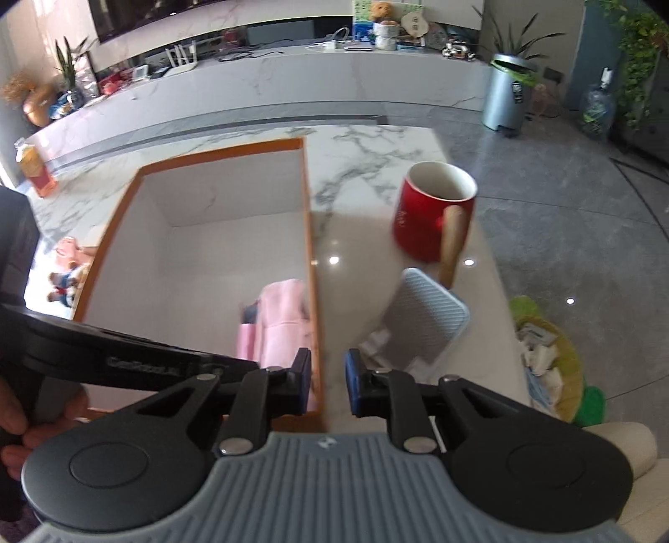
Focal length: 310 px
distance camera to the spot at pixel column 235, row 80	1.5 m
distance camera to the spot at pixel column 419, row 83	1.5 m
distance camera to the spot at pixel column 203, row 82	1.5 m
distance camera to the spot at pixel column 113, row 108	1.6 m
distance camera to the spot at pixel column 96, row 85	1.5 m
distance camera to the spot at pixel column 78, row 184	0.6 m
